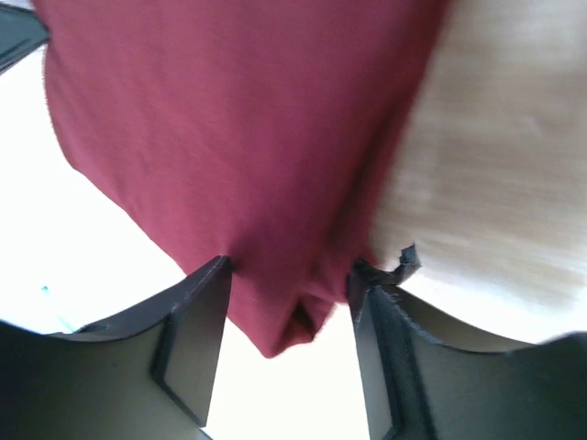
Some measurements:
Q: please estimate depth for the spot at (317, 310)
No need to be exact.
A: 6 inches
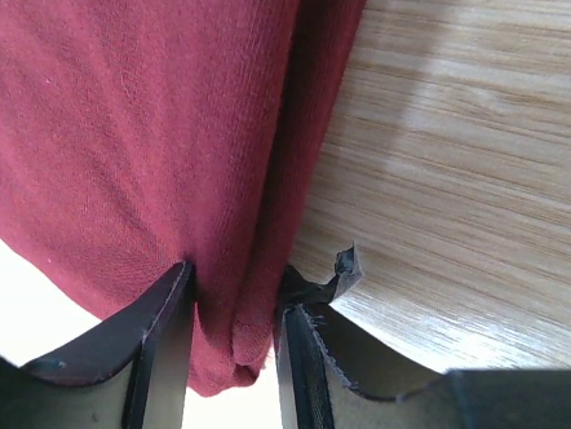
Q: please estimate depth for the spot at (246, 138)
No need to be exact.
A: 4 inches
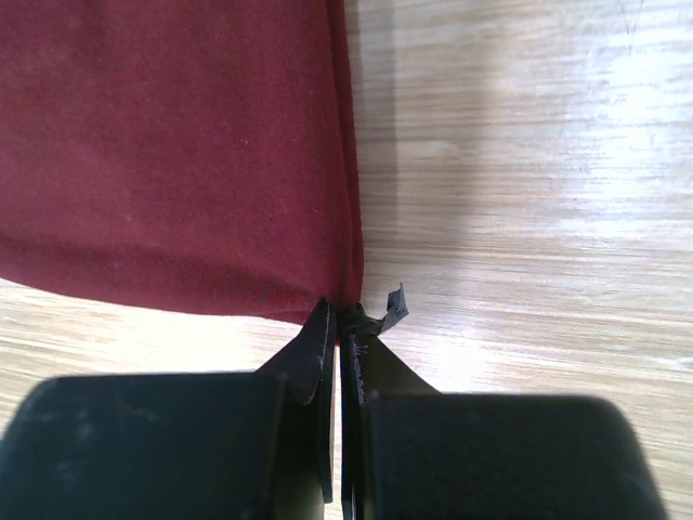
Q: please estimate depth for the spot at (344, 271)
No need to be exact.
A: 5 inches
